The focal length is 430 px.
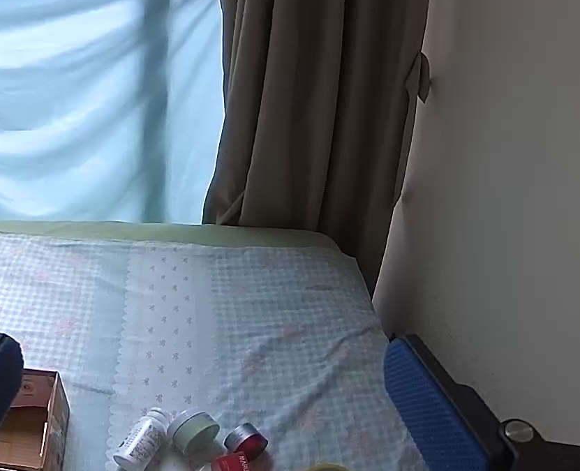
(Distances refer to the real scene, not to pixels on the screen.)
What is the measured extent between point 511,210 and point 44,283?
34.30 inches

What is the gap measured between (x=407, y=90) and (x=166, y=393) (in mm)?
779

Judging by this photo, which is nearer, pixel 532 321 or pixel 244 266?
pixel 532 321

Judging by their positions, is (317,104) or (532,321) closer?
(532,321)

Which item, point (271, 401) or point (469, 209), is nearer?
point (271, 401)

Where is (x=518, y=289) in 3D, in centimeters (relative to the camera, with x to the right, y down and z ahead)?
(39.7, 9.2, 65.6)

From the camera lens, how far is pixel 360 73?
897mm

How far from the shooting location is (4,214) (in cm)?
115.0

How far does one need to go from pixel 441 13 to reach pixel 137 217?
1043 mm

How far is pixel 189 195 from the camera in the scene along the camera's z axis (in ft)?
4.198

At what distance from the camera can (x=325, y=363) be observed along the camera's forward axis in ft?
2.295

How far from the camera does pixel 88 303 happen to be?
716mm

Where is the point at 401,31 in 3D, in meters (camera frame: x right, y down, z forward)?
(0.256, -0.424, 0.823)

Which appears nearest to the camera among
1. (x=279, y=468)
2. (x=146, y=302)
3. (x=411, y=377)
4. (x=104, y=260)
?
(x=411, y=377)

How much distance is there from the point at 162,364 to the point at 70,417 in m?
0.176

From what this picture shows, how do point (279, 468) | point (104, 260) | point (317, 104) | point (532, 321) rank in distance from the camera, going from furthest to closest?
point (317, 104) > point (104, 260) > point (532, 321) > point (279, 468)

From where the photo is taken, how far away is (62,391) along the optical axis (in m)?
0.529

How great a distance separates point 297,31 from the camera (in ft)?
2.636

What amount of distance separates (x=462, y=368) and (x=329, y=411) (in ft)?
1.130

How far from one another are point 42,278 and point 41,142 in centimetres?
52.6

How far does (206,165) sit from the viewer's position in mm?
1226

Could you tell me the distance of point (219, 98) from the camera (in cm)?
110.0

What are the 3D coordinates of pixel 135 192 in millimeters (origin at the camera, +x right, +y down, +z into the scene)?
(-463, -129, 1231)
